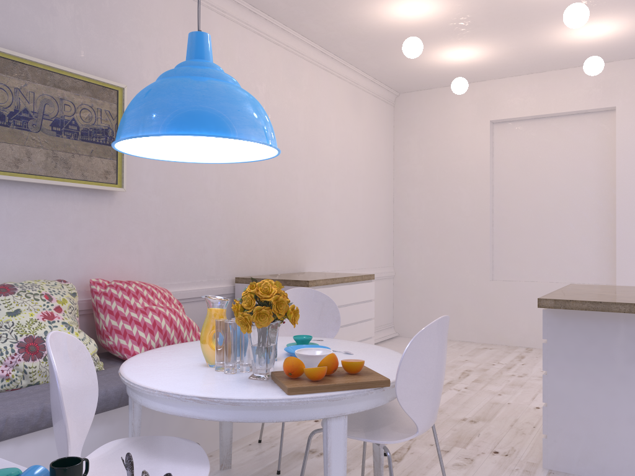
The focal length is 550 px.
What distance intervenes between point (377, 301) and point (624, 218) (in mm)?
2665

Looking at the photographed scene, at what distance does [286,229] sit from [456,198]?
244cm

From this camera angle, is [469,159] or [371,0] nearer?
[371,0]

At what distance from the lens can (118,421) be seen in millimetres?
2380

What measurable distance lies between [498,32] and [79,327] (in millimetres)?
4085

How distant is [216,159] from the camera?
217 cm

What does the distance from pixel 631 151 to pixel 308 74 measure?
3243mm

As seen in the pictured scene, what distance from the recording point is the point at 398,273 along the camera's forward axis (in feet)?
21.8

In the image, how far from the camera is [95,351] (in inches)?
101

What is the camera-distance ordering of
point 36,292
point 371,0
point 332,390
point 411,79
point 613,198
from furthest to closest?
point 411,79 → point 613,198 → point 371,0 → point 36,292 → point 332,390

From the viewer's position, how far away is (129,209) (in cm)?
334

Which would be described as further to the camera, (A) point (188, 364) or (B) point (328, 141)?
(B) point (328, 141)

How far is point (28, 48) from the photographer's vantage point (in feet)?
9.21

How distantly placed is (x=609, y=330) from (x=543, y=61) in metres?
3.77

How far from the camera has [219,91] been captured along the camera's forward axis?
1.71 metres

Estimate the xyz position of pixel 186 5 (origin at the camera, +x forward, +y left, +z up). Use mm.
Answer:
(3752, 895, 1589)

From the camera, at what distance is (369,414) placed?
6.96 feet

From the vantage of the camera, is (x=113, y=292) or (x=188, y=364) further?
(x=113, y=292)

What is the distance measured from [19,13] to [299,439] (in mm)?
2676

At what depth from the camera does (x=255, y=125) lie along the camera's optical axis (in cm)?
175

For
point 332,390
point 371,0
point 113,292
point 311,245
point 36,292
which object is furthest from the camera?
point 311,245

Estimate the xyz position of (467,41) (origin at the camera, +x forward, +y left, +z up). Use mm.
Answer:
(4971, -1354, 1774)

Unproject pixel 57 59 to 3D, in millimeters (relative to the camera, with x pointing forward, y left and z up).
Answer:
(2946, 1390, 959)
